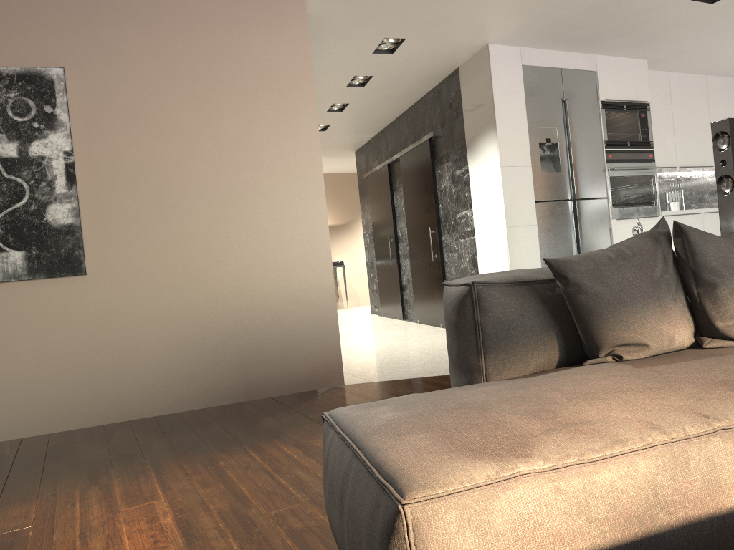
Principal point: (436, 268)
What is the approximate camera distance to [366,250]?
9.59 metres

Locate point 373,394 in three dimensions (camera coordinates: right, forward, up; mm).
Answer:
(-371, 3694, -736)

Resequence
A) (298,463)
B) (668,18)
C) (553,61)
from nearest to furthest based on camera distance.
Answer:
(298,463) → (668,18) → (553,61)

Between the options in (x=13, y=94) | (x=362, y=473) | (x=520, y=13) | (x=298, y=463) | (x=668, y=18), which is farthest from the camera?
(x=668, y=18)

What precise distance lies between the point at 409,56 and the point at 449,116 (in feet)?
2.97

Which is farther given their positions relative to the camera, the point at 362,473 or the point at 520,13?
the point at 520,13

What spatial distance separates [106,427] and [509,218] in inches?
130

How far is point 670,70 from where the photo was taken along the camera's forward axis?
6697 mm

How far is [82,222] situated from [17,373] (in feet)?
2.92

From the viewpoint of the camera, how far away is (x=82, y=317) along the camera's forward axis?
3.55 meters

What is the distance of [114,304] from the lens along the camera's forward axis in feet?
11.8

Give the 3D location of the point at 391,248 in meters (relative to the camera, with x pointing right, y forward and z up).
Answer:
(-0.58, 8.23, 0.26)

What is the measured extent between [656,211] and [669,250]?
457cm

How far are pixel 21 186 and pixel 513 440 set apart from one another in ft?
11.1

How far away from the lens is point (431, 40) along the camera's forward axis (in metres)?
5.05

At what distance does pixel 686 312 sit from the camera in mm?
1846

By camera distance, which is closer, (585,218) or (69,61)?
(69,61)

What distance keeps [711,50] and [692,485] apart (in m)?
5.95

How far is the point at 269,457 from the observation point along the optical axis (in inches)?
103

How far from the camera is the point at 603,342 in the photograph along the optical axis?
176cm

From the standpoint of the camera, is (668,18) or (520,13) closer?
(520,13)

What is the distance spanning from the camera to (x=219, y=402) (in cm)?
380

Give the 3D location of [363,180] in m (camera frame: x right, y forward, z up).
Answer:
(-1.09, 9.38, 1.32)
